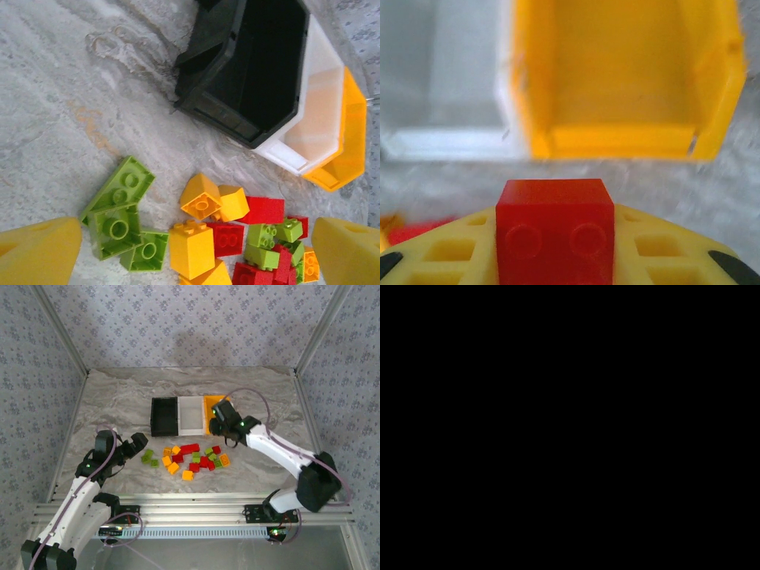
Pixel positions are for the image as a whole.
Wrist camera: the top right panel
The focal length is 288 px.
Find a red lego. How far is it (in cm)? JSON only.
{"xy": [555, 226], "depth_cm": 7.3}
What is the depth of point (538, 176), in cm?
23.3
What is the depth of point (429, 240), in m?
0.068
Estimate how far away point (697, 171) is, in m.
0.208
